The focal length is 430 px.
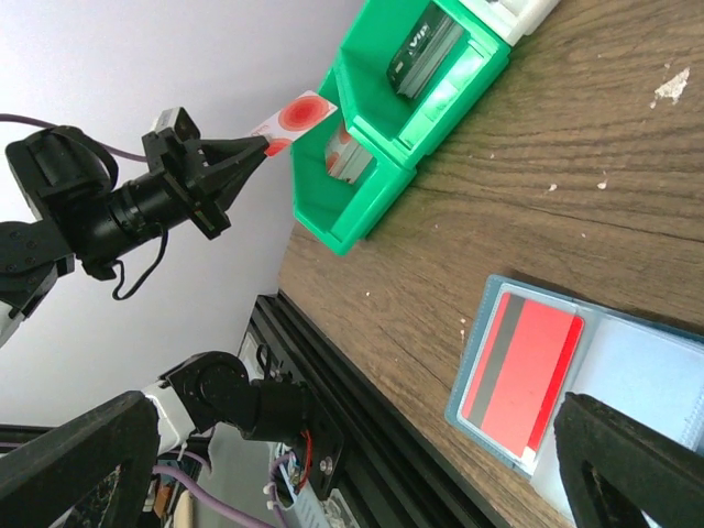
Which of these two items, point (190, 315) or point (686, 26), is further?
point (190, 315)

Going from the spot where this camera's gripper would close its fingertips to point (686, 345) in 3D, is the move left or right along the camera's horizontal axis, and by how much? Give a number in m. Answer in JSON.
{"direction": "right", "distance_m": 0.137}

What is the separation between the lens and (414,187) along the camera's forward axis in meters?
0.413

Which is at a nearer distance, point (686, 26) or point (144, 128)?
point (686, 26)

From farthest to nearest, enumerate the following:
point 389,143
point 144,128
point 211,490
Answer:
point 211,490 → point 144,128 → point 389,143

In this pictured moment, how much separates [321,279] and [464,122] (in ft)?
0.845

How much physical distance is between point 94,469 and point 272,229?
671mm

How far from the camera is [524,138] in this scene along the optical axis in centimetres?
30.7

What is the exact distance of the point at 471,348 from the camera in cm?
28.3

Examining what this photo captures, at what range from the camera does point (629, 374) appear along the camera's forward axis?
19.1 cm

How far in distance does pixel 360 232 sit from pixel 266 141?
0.127 meters

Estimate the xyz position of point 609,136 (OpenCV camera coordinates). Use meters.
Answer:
(0.153, -0.075, 0.250)

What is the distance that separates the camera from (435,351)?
332mm

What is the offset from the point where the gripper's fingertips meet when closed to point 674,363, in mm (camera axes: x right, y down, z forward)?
(133, 7, 81)

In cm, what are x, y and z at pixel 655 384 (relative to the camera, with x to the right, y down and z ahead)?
(13.0, 5.1, 18.0)

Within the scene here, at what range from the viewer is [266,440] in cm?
44.1

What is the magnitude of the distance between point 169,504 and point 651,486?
3.366 feet

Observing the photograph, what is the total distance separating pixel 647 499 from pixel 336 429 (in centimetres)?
36.3

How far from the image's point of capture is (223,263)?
2.337 ft

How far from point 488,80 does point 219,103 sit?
17.68 inches

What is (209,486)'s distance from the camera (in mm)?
707

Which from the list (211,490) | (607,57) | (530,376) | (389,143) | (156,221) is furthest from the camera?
(211,490)

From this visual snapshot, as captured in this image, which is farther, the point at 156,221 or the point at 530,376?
the point at 156,221

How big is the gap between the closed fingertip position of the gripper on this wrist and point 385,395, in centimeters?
28.7

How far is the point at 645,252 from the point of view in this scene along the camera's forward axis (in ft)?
0.711

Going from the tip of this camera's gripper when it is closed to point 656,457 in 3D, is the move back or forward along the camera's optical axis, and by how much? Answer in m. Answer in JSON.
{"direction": "back", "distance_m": 0.030}

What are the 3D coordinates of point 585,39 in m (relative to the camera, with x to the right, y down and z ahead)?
(0.157, -0.150, 0.283)
